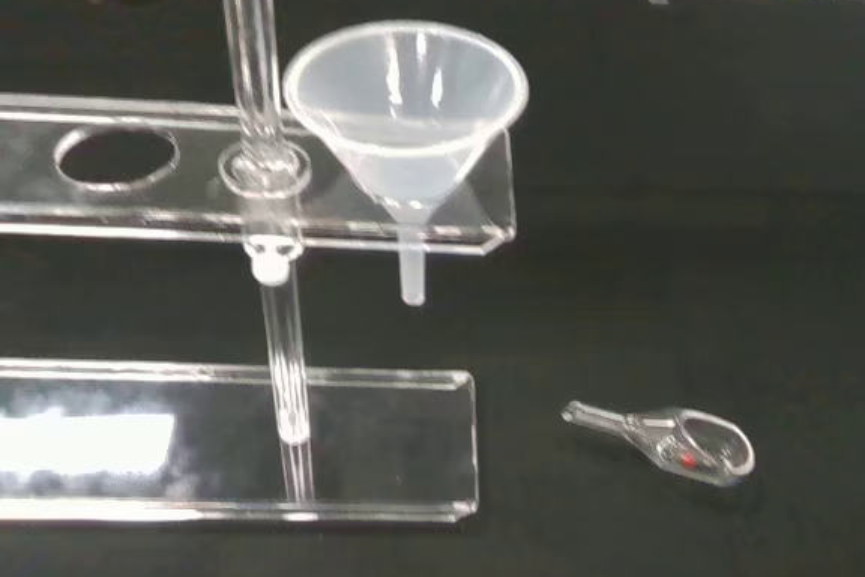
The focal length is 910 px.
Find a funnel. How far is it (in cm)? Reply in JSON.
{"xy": [409, 99], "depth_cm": 36.7}
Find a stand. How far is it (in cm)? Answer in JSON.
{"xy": [128, 439], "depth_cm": 49.3}
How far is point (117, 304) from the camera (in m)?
0.561
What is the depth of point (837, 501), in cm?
50.9
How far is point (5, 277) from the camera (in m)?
0.567
